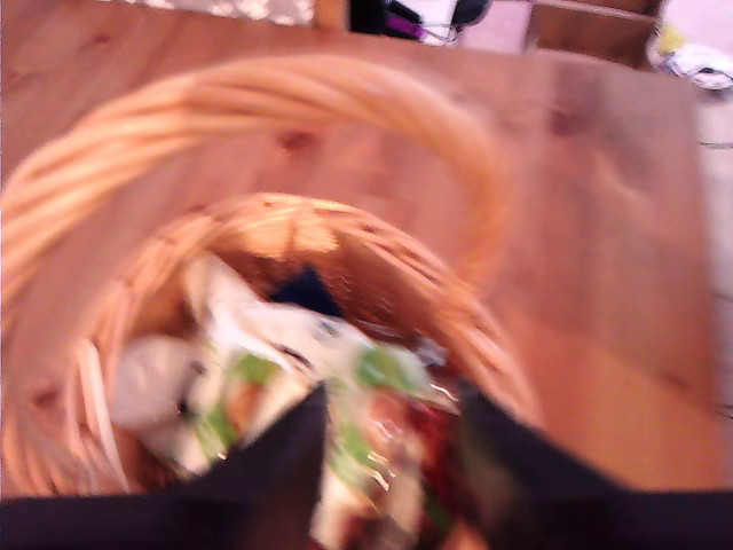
Operator: Is it more than 120 centimetres from the camera to point (556, 57)?
Robot: No
Operator: What is the distance between point (556, 57) and point (537, 103), measured point to point? (in centimetres) No need to be exact.
Robot: 7
Operator: Figure out the depth difference between point (289, 166) and the closer point (291, 370)
(in centimetres) No need to be exact.
Robot: 23
